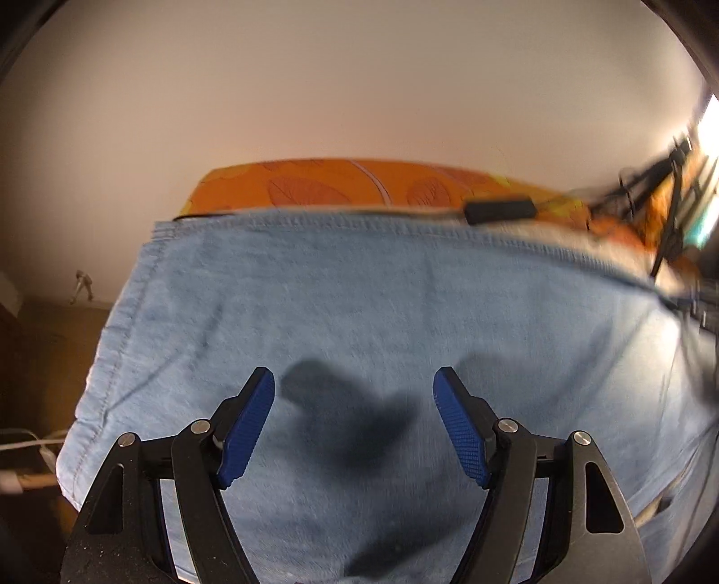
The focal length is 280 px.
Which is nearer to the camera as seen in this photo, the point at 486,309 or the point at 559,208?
the point at 486,309

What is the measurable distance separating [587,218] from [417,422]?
30.4cm

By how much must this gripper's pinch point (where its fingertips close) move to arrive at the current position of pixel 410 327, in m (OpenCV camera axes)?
(0.027, -0.021, 0.005)

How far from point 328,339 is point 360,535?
0.307ft

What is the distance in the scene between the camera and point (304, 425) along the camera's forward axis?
11.0 centimetres

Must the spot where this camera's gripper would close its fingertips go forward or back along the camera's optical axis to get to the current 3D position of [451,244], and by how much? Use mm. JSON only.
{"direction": "forward", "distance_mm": 40}

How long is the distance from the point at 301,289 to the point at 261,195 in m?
0.122

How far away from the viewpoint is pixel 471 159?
0.245m

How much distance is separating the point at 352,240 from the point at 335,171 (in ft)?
0.358

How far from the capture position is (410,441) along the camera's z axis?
0.354ft

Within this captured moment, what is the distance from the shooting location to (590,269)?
16.7 centimetres

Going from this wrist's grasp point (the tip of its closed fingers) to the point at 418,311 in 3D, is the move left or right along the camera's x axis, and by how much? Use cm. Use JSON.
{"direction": "right", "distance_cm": 3.3}

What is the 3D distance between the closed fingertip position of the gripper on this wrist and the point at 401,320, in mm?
34

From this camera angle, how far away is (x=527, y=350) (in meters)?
0.128

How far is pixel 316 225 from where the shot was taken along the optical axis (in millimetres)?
178

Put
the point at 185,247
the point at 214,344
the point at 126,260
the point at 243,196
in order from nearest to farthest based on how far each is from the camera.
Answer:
the point at 214,344 < the point at 185,247 < the point at 243,196 < the point at 126,260

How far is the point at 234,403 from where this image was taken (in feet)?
0.265

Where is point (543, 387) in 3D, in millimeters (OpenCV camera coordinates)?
(97, 46, 115)

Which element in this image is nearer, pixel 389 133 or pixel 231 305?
pixel 231 305

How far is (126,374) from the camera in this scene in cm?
11.2

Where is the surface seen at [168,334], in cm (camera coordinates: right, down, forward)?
(-10.5, 2.0, 12.9)

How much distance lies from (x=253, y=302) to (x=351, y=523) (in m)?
0.119

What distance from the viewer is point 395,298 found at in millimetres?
146

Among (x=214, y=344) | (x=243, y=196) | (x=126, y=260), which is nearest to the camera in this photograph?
(x=214, y=344)

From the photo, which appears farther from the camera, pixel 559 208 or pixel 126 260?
pixel 126 260

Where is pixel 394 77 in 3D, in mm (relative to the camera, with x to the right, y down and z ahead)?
(33, -191, 180)
